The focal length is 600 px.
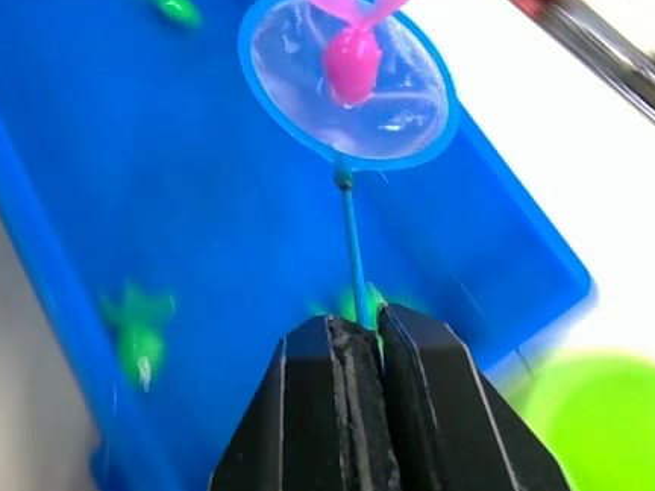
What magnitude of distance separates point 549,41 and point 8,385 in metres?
0.508

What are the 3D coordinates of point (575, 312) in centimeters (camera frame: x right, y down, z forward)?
(10.4, 2.8, 25.1)

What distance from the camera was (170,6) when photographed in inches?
11.55

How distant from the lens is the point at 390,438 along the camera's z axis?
0.228 feet

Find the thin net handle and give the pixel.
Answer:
(351,244)

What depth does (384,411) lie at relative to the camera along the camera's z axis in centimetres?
6.8

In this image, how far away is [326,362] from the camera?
7.2 cm

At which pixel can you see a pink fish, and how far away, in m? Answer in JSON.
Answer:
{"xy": [354, 55], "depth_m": 0.178}

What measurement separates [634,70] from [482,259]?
1.309ft

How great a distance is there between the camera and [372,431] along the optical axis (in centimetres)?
6.5

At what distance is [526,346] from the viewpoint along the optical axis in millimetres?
253

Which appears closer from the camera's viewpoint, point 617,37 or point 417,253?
point 417,253

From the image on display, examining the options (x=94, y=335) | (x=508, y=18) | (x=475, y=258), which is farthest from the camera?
(x=508, y=18)

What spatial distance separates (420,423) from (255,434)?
0.059 feet

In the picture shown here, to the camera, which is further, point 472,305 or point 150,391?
point 472,305

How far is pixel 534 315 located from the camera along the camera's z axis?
0.260 meters

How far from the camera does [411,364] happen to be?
0.231 feet

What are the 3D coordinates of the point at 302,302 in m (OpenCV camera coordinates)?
(-0.011, 0.024, 0.246)
